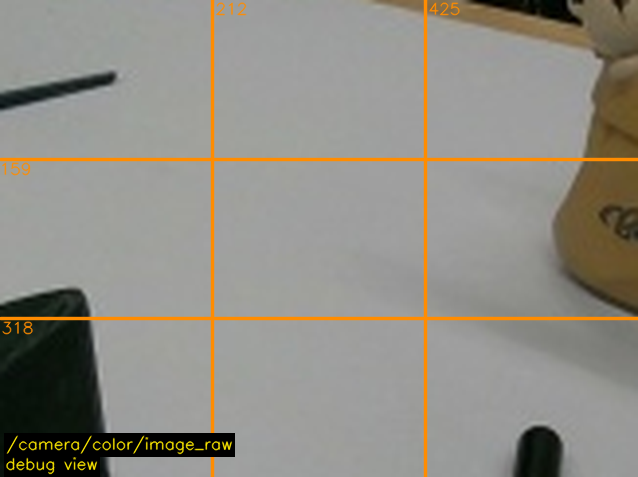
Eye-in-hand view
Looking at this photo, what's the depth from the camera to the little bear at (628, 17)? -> 0.221 m
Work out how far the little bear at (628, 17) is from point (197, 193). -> 0.182 m
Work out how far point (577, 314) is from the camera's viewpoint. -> 0.262 m
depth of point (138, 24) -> 0.521 m
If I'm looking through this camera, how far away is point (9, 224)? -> 0.329 m
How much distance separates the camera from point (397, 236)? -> 0.309 m
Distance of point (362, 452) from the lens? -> 0.218 m
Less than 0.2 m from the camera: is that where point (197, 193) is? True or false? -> false
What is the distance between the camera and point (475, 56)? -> 0.464 m
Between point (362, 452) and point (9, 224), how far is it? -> 0.175 m
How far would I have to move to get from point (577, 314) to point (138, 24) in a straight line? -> 0.350 m
